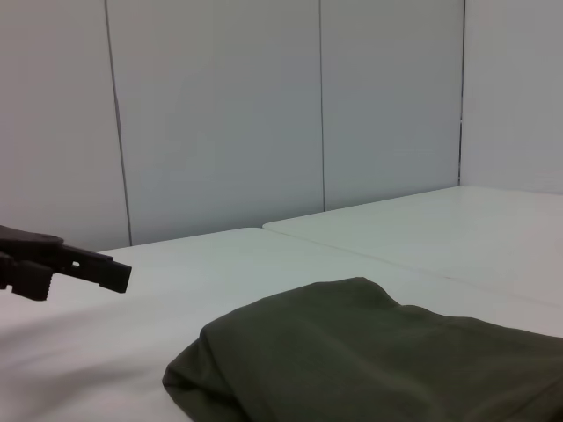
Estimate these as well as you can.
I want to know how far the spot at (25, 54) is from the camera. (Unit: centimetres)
76.9 centimetres.
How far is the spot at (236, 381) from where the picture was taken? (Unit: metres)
0.379 metres.
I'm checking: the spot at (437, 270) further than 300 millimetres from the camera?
Yep.
